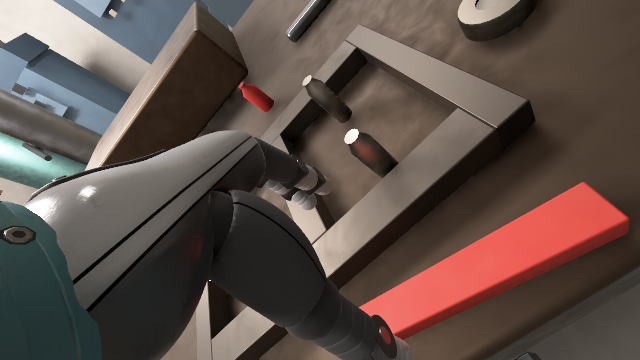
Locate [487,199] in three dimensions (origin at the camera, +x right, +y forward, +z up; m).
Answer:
(0.157, 0.270, -0.018)

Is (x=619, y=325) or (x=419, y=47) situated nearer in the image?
(x=419, y=47)

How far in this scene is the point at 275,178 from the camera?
0.527 ft

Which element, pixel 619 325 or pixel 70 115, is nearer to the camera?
pixel 619 325

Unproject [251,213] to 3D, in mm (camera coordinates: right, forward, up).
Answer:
(-20, 84, -10)

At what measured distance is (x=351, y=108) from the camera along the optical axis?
0.467m

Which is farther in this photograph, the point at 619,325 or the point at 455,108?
the point at 619,325

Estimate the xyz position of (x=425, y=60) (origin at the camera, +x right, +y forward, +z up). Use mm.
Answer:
(129, 352, 146)

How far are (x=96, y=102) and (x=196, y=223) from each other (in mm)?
6775

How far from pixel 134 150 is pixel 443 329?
98.1cm

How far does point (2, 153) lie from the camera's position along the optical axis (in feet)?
17.613

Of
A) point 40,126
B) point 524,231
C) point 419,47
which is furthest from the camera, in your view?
point 40,126

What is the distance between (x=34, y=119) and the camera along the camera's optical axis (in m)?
1.450

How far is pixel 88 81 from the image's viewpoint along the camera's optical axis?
555.5 centimetres

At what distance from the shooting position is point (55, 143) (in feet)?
4.979

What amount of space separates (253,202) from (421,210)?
0.794 feet

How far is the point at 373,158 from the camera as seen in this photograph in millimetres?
305

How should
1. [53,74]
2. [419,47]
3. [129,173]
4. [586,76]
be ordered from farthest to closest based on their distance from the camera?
1. [53,74]
2. [419,47]
3. [586,76]
4. [129,173]

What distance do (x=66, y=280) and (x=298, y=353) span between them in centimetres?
34.4

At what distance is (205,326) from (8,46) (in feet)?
22.178

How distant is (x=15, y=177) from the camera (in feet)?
18.527

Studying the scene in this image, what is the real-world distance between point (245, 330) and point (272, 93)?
525 mm

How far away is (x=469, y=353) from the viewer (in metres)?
0.230
